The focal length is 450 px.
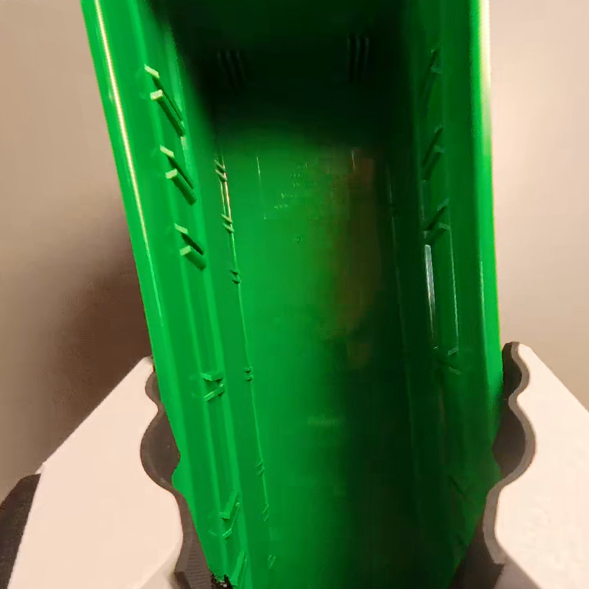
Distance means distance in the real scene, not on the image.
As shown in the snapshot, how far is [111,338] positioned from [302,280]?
144mm

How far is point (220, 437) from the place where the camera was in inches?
5.92

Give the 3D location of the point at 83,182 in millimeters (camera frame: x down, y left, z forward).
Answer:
(-60, 122, 301)

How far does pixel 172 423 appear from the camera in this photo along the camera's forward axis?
0.397ft

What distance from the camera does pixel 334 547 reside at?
0.19m

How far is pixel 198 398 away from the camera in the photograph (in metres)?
0.14

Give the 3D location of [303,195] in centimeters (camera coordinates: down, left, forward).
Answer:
(-3.9, -0.5, 20.9)

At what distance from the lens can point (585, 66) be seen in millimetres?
298

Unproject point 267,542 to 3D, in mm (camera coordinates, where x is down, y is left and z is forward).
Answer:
(111, 13, 185)

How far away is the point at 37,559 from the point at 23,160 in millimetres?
289

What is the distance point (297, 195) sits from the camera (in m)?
0.21

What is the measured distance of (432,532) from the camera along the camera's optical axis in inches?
6.76

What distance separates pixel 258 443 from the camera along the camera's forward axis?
0.638 ft

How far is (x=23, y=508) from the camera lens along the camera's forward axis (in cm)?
7.6
